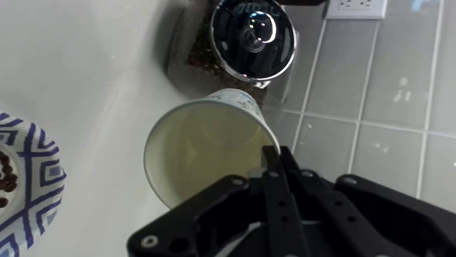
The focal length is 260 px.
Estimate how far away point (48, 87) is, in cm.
27.8
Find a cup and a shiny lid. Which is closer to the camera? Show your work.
Cup: at (208, 137), depth ≈ 21.7 cm
Shiny lid: at (252, 30), depth ≈ 36.0 cm
Comparison: 21.7 < 36.0
Closer to the camera: cup
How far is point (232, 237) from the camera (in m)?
0.117
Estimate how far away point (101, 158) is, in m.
0.354
